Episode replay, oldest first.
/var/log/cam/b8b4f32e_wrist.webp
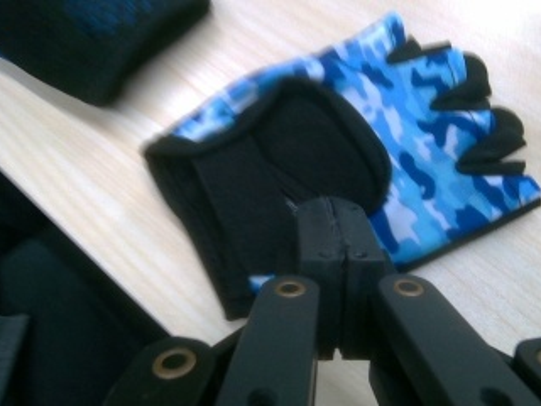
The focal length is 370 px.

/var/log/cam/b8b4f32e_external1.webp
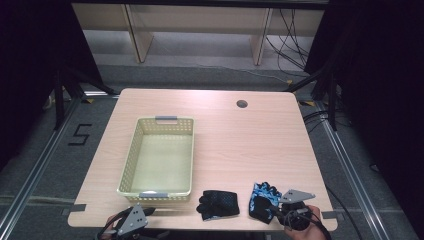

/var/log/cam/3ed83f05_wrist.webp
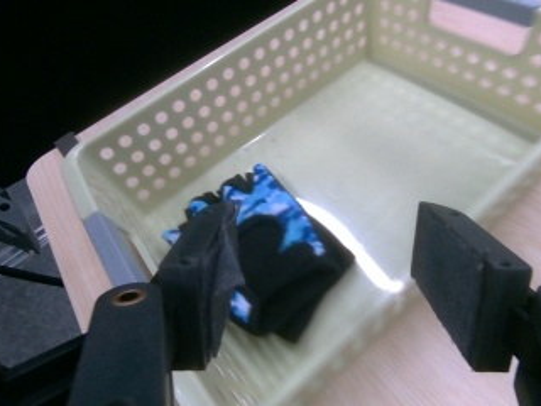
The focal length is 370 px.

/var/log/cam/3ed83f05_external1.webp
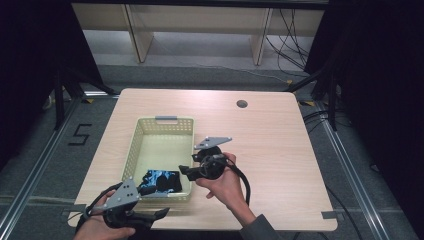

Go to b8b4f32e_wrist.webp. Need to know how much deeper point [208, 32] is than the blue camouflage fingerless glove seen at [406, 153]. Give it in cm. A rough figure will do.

3 cm

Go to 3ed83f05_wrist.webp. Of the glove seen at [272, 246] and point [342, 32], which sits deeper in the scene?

point [342, 32]

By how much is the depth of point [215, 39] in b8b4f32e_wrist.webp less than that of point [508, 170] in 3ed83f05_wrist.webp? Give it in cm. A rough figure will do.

9 cm

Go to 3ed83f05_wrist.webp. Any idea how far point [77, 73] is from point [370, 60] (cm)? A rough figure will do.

88 cm

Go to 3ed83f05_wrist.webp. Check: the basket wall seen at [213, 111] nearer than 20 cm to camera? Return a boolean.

false

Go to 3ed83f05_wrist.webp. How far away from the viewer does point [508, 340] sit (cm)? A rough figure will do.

7 cm

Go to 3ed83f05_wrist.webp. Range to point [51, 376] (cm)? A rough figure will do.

6 cm

